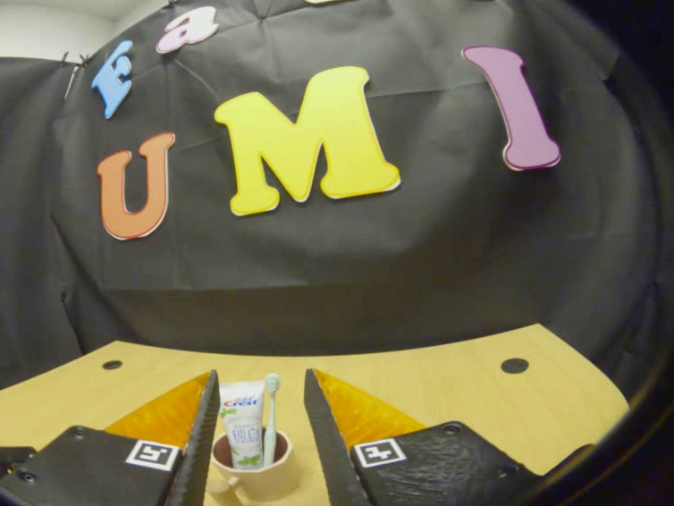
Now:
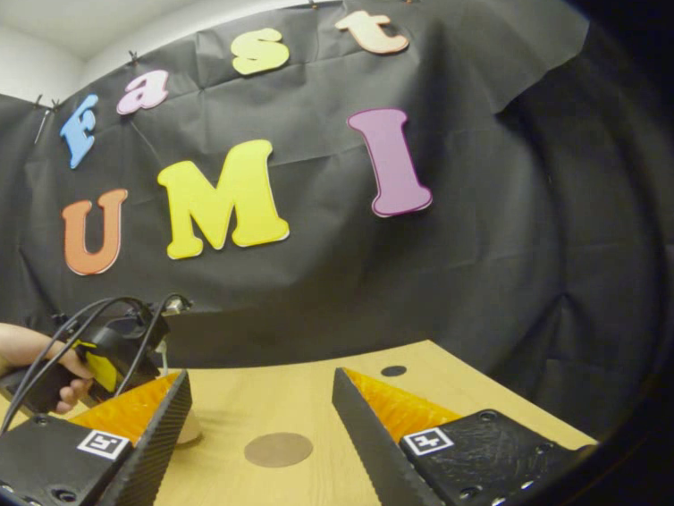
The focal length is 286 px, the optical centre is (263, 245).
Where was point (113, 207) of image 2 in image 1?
[157, 155]
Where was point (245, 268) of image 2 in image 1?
[339, 228]
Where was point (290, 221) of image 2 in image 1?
[400, 166]
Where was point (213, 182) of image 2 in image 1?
[291, 116]
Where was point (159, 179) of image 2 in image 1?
[217, 116]
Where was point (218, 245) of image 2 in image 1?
[301, 196]
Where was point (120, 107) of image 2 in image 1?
[160, 47]
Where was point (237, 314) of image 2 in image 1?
[328, 288]
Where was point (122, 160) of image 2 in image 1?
[166, 101]
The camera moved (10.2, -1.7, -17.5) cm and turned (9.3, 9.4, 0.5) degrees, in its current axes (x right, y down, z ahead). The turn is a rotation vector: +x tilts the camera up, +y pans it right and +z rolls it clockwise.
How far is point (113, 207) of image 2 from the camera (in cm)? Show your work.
Match in image 1: (157, 155)
Lens distortion: too large to triangulate
Estimated depth ≈ 85.5 cm
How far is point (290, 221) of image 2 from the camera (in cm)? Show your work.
Match in image 1: (400, 166)
Lens distortion: too large to triangulate
Estimated depth ≈ 68.4 cm
